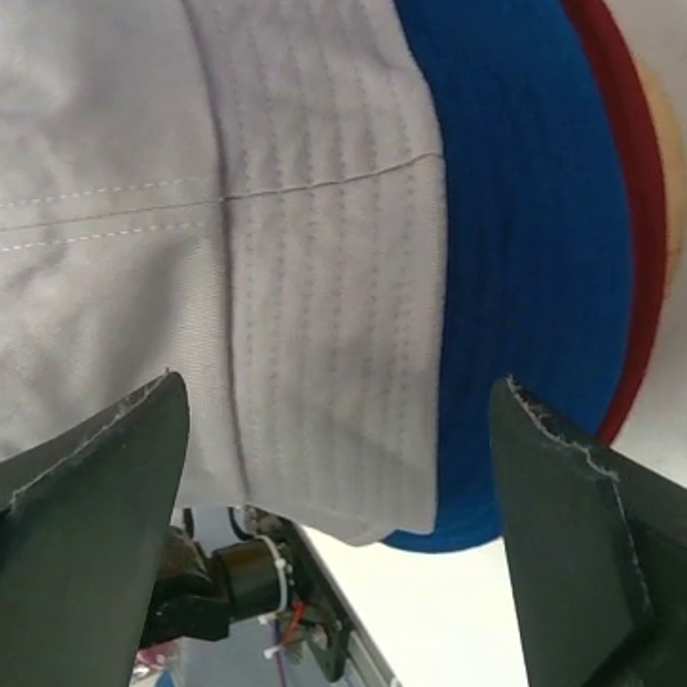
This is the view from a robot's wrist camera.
### Looking at the image, are the gripper's fingertips to the left or to the right of the blue brim at pixel (539, 295)?
Left

### Name the horizontal direction in the image that the grey cloth at pixel (129, 162) should be moved to align with the gripper.
Right

### On screen, is the grey cloth at pixel (129, 162) positioned down or up compared with the blue brim at pixel (539, 295)?
Up

